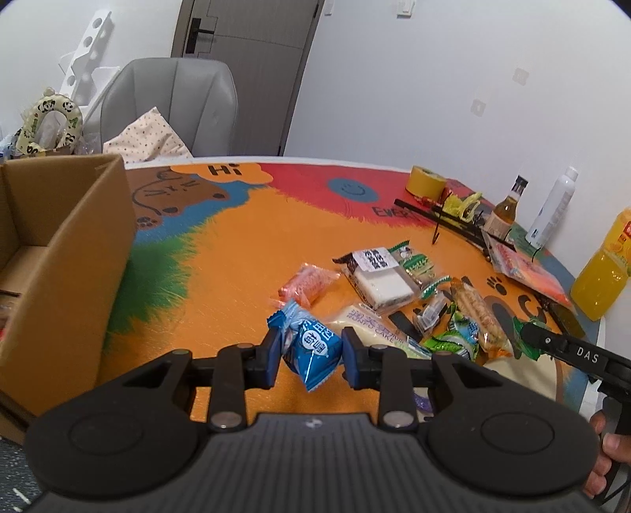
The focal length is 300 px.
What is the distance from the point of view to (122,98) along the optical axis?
26.91 inches

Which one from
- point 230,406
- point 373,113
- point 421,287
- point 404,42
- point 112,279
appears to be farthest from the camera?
point 373,113

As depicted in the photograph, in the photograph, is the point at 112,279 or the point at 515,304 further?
the point at 515,304

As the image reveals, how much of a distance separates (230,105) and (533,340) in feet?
3.16

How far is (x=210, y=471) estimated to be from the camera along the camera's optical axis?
1.67 inches

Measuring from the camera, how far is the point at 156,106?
78.7 cm

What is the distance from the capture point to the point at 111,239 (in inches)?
6.84

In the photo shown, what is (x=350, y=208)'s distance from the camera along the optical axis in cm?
44.5

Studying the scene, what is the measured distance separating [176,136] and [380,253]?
84.0 centimetres

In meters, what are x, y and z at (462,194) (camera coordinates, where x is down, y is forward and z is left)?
(-0.192, 0.721, -0.413)

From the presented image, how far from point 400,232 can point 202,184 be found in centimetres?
29.9

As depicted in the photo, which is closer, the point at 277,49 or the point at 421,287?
the point at 421,287

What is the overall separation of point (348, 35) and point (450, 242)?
1.45 meters

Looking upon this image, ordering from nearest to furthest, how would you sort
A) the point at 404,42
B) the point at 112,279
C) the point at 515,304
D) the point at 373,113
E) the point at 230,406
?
the point at 230,406, the point at 112,279, the point at 515,304, the point at 404,42, the point at 373,113

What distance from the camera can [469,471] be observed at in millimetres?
39

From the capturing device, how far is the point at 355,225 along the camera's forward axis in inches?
16.01

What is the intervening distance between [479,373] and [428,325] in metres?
0.18

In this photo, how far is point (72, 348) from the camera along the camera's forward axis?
0.11m

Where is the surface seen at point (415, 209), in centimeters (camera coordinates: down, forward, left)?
(-9.7, 49.0, -17.9)

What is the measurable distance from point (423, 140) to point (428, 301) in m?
0.92

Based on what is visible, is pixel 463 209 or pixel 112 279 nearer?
pixel 112 279

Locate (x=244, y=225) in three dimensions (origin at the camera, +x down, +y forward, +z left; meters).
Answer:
(-0.047, 0.342, 0.081)

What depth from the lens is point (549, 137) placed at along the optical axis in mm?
585
